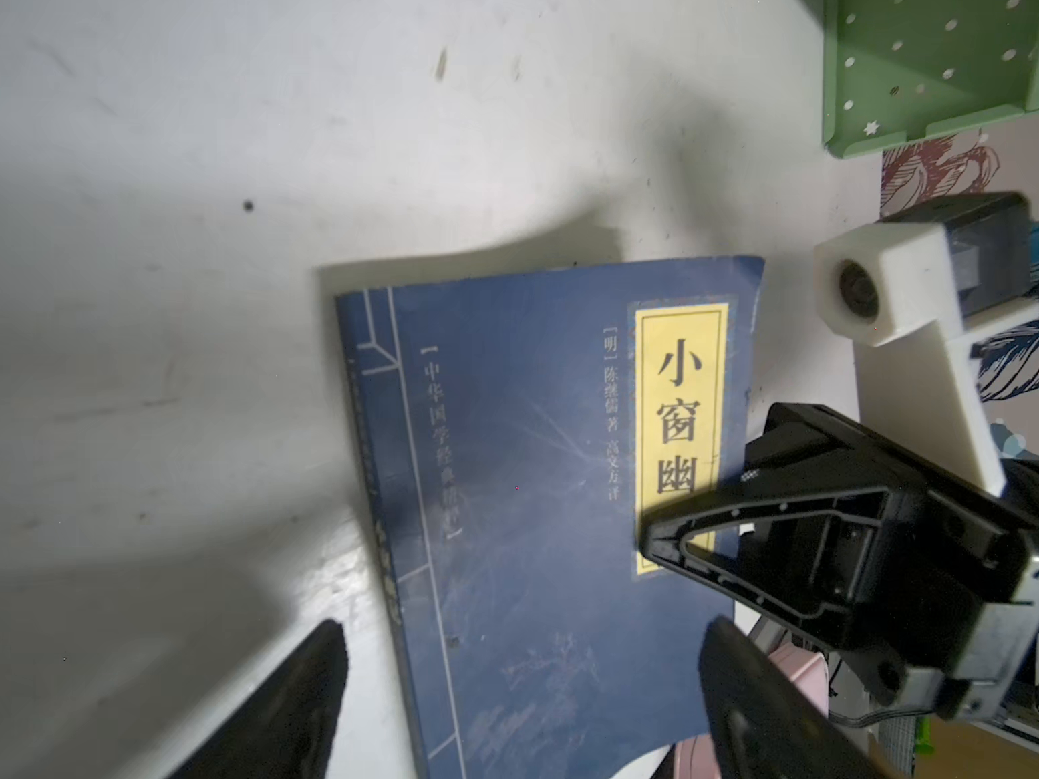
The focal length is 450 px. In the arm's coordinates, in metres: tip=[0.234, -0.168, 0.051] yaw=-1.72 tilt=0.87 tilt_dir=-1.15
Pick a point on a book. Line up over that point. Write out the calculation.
Book: at (548, 395)
Spot straight below the gripper: (429, 588)
Error right in the picture ≈ 0.033 m
Error up in the picture ≈ 0.045 m
Picture right, in the arm's axes = (cos(yaw), sin(yaw)) = (cos(-1.72), sin(-1.72)) = (-0.149, -0.989)
Picture up, in the arm's axes = (-sin(yaw), cos(yaw)) = (0.989, -0.149)
Move = error right · picture right + error up · picture up = 0.033 · (-0.149, -0.989) + 0.045 · (0.989, -0.149) = (0.040, -0.039) m
Goal = tip + move = (0.234, -0.168) + (0.040, -0.039) = (0.274, -0.207) m
Distance to move = √(0.040² + (-0.039)²) = 0.056 m
Lined up before the move (within 0.02 m)? 0.056 ≥ 0.02, so no
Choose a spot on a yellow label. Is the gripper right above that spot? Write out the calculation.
Yellow label: at (678, 334)
Spot straight below the gripper: (429, 588)
Error right in the picture ≈ 0.072 m
Error up in the picture ≈ 0.062 m
Picture right, in the arm's axes = (cos(yaw), sin(yaw)) = (cos(-1.72), sin(-1.72)) = (-0.149, -0.989)
Picture up, in the arm's axes = (-sin(yaw), cos(yaw)) = (0.989, -0.149)
Move = error right · picture right + error up · picture up = 0.072 · (-0.149, -0.989) + 0.062 · (0.989, -0.149) = (0.051, -0.080) m
Goal = tip + move = (0.234, -0.168) + (0.051, -0.080) = (0.285, -0.248) m
Distance to move = √(0.051² + (-0.080)²) = 0.095 m
Lined up (within 0.02 m)? 0.095 ≥ 0.02, so no
